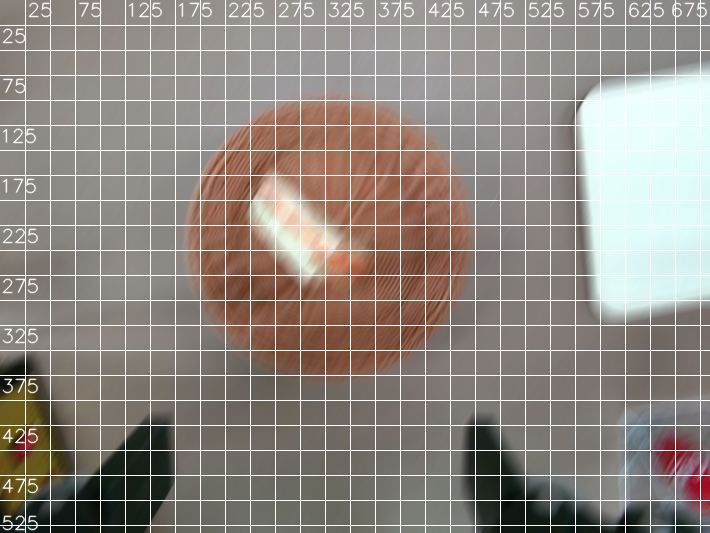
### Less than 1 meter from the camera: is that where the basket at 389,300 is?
Yes.

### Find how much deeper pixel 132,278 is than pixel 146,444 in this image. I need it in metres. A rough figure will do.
The gap is 0.45 meters.

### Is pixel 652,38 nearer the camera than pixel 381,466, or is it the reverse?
That would be pixel 652,38.

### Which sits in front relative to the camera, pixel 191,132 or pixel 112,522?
Pixel 112,522 is closer.

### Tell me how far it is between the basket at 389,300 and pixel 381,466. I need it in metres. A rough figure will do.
Roughly 0.22 meters.

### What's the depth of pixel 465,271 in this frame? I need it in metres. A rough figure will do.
0.53 meters or so.

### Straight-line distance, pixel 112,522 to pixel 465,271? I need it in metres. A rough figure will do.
About 0.45 meters, straight-line.

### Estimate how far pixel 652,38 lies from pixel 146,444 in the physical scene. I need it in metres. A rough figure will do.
I'd say 0.63 meters.

